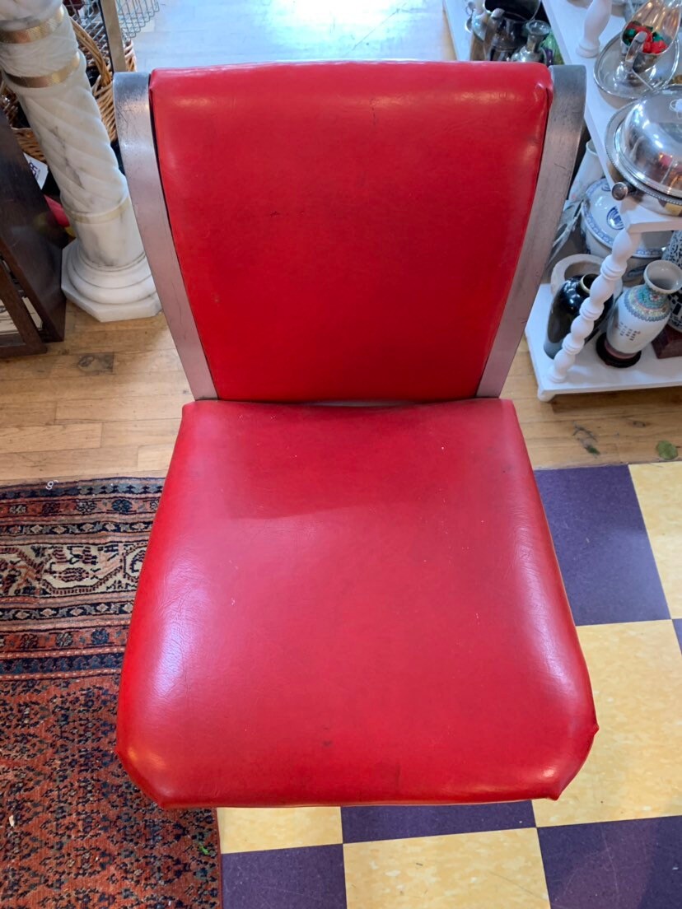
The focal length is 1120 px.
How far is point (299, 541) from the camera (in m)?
1.363
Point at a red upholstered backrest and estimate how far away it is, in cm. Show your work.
Position in the image: (349, 220)
Edges: (177, 247), (534, 187)
Span in pixels = √((534 - 177)² + (247 - 187)²) = 362 px
True span ≈ 38.8 cm
Depth = focal length × true span / span in pixels = 1120 × 38.8 / 362 = 120.0 cm
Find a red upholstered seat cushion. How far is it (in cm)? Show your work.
Position in the image: (351, 614)
Edges: (137, 608), (573, 626)
Span in pixels = √((573 - 137)² + (626 - 608)²) = 436 px
True span ≈ 51.0 cm
Depth = focal length × true span / span in pixels = 1120 × 51.0 / 436 = 131.0 cm
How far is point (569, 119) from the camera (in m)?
1.150
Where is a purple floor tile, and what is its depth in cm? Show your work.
Position in the image: (432, 820)
Edges: (343, 825), (532, 814)
Span in pixels = √((532 - 343)² + (825 - 814)²) = 189 px
True span ≈ 27.2 cm
Depth = focal length × true span / span in pixels = 1120 × 27.2 / 189 = 161.2 cm
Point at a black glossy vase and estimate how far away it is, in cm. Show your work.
Position in the image: (570, 311)
Edges: (545, 352), (592, 274)
Span in pixels = √((592 - 545)² + (352 - 274)²) = 91 px
True span ≈ 14.9 cm
Depth = focal length × true span / span in pixels = 1120 × 14.9 / 91 = 183.4 cm
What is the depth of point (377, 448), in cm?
141.8
